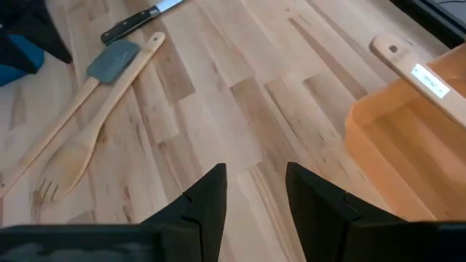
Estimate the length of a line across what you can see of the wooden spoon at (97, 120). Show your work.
Physical span ≈ 30.0 cm
Edge pixels: (44, 200), (155, 33)
Apparent span = √((155 − 44)² + (200 − 33)²) = 201 px
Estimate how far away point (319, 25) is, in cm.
35.5
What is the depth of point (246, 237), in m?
0.255
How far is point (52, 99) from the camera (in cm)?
39.2
